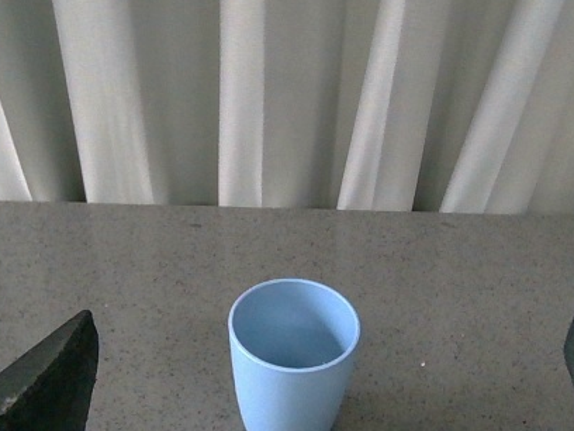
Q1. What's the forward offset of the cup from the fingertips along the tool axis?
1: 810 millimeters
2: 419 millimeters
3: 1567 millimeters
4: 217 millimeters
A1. 4

